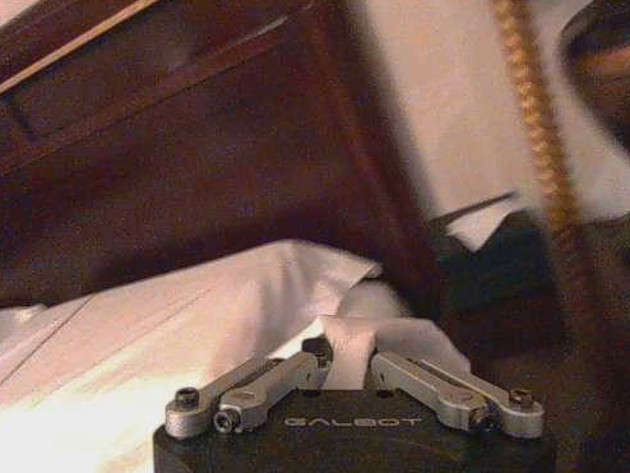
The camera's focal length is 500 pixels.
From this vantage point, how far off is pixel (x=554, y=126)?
77 centimetres.
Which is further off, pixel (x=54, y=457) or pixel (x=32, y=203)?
Pixel (x=32, y=203).
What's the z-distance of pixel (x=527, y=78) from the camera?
72 centimetres.
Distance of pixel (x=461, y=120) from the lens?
79 centimetres.
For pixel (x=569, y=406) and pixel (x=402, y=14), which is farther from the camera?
Pixel (x=402, y=14).
